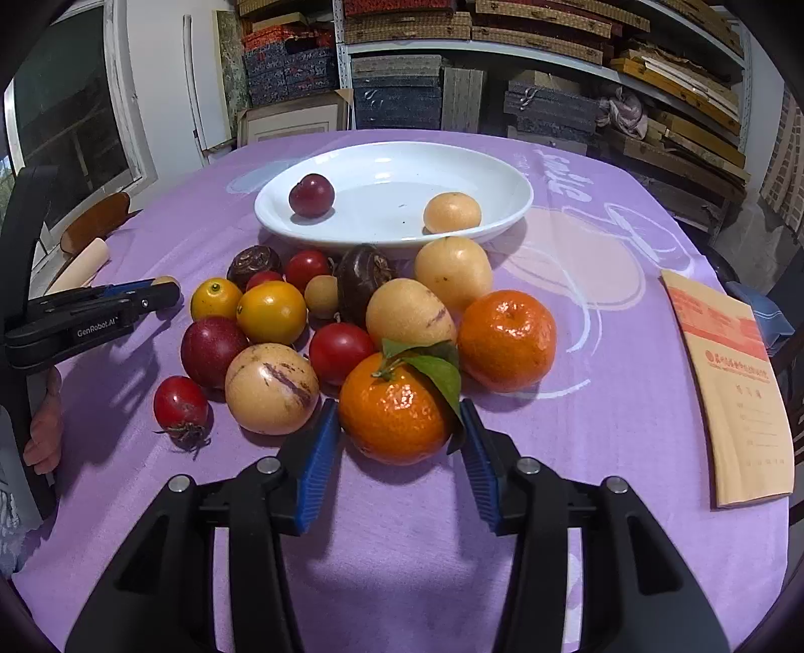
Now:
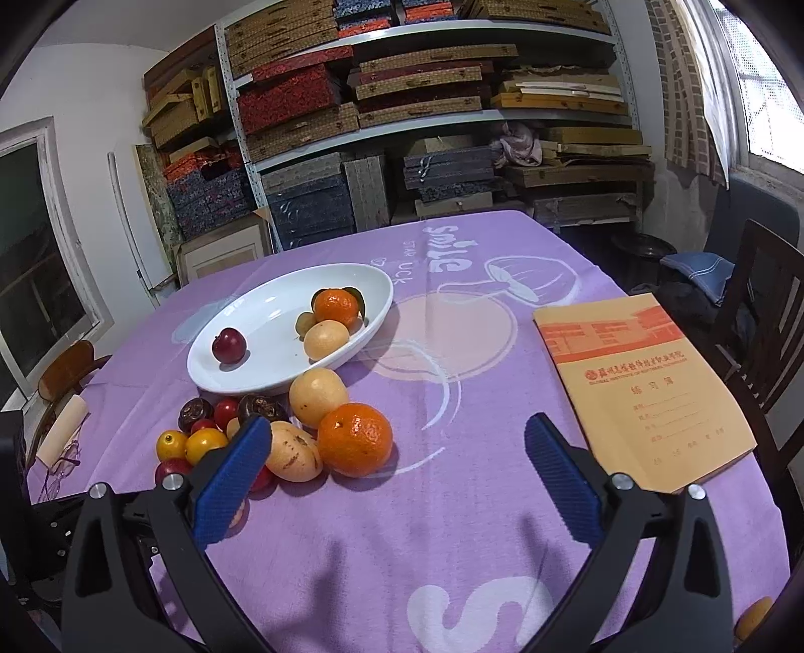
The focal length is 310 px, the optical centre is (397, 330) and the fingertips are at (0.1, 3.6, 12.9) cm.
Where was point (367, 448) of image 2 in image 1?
[539, 356]
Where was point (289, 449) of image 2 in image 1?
[445, 324]
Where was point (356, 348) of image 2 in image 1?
[493, 234]
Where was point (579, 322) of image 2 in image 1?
[698, 299]
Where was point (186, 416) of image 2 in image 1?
[242, 264]
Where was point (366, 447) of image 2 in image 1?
[538, 355]
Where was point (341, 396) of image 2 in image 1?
[490, 280]
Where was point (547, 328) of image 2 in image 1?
[674, 292]
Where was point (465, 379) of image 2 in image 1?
[603, 311]
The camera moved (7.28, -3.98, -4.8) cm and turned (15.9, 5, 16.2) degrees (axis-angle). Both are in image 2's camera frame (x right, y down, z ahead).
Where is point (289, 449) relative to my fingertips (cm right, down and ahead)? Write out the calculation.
Match in image 1: (445, 324)
Lens distortion: too large to triangulate
Depth ≈ 17.3 cm
Right of the camera ≈ -6.7 cm
Down from the camera ≈ 7.3 cm
From the fingertips = (right, down, depth) − fingertips = (-6.7, 7.3, 17.3) − (0.1, 3.6, 12.9) = (-6.8, 3.7, 4.4) cm
Between the fingers? no
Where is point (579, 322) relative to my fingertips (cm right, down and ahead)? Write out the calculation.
Match in image 1: (698, 299)
Lens distortion: too large to triangulate
Depth ≈ 26.1 cm
Right of the camera ≈ 17.5 cm
Down from the camera ≈ -0.8 cm
From the fingertips = (right, down, depth) − fingertips = (17.5, -0.8, 26.1) − (0.1, 3.6, 12.9) = (17.4, -4.4, 13.2) cm
Between the fingers? no
